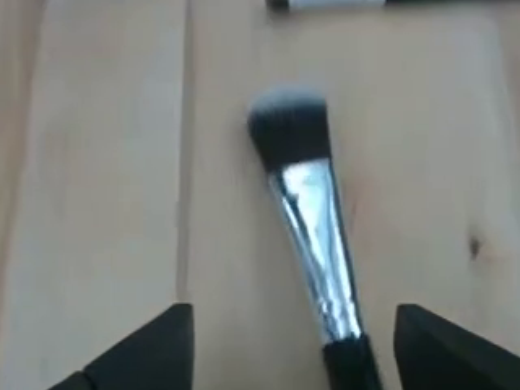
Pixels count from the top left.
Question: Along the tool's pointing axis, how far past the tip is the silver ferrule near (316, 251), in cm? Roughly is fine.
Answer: 3

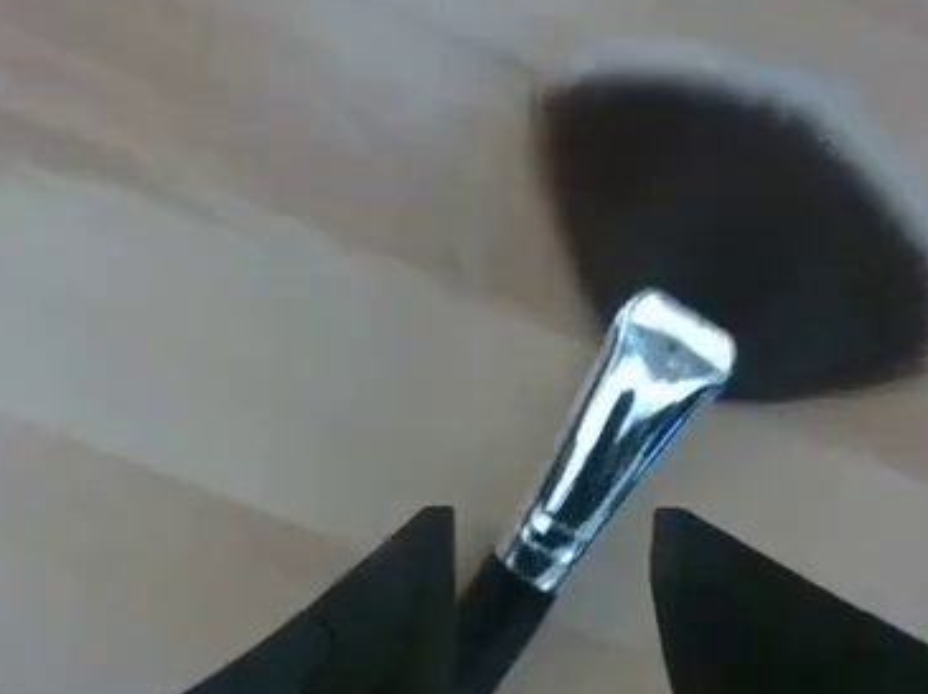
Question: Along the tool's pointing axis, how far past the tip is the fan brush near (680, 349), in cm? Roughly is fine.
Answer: 2

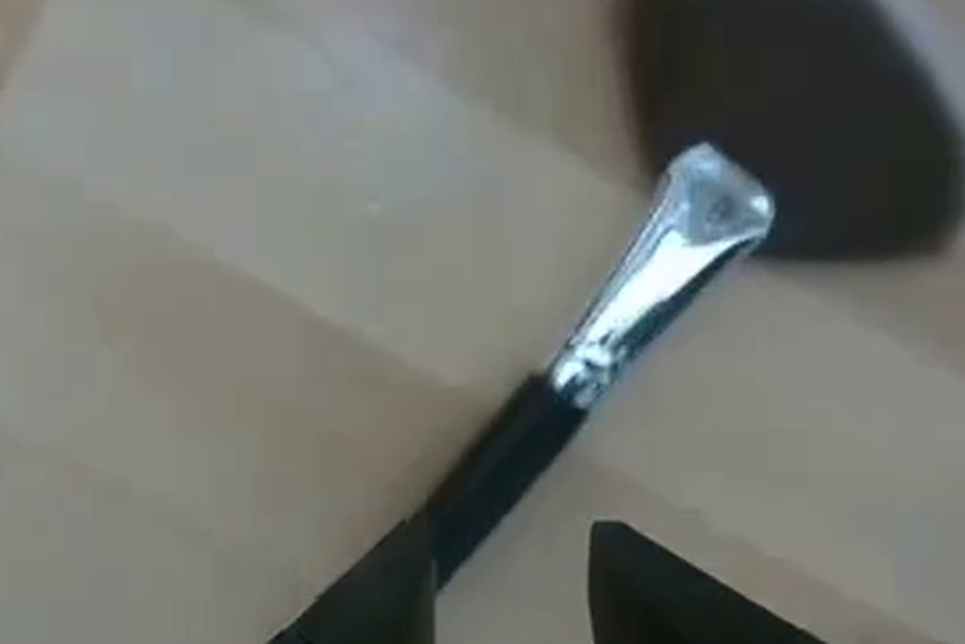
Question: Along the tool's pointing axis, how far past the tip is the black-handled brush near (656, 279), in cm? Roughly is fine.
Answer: 5

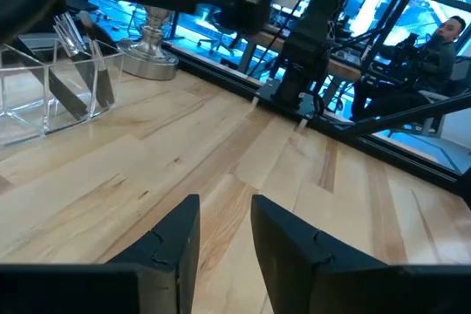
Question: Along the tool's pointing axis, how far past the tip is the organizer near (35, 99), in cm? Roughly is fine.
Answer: 27

